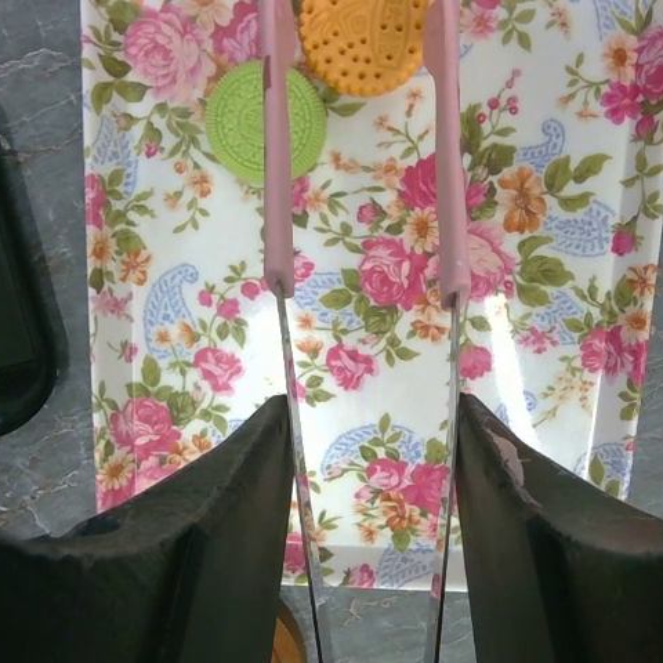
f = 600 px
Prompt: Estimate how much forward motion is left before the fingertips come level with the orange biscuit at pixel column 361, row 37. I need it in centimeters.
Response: Approx. 14 centimeters.

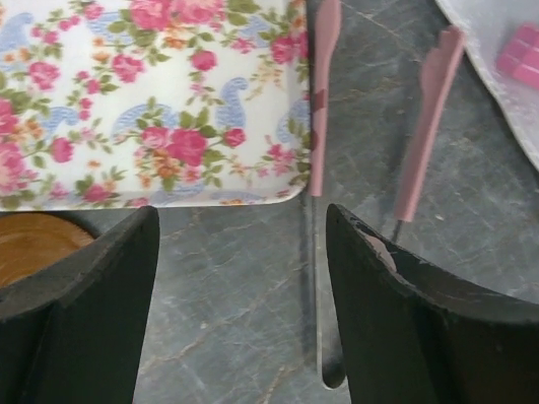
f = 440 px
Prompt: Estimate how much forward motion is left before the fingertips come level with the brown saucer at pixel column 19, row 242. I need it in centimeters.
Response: Approx. 5 centimeters.

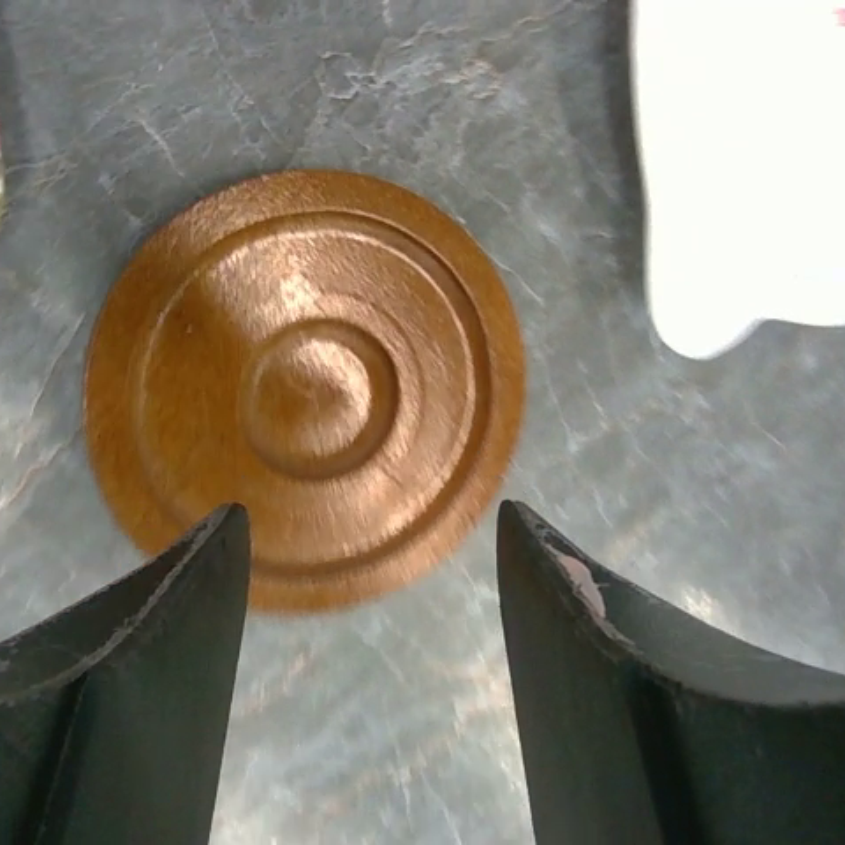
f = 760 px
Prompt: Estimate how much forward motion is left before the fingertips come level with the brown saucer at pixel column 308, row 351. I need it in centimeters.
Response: Approx. 5 centimeters.

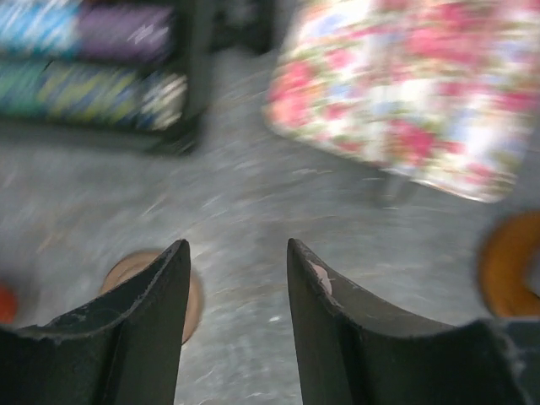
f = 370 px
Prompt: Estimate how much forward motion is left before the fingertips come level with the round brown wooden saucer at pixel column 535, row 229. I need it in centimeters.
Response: Approx. 9 centimeters.

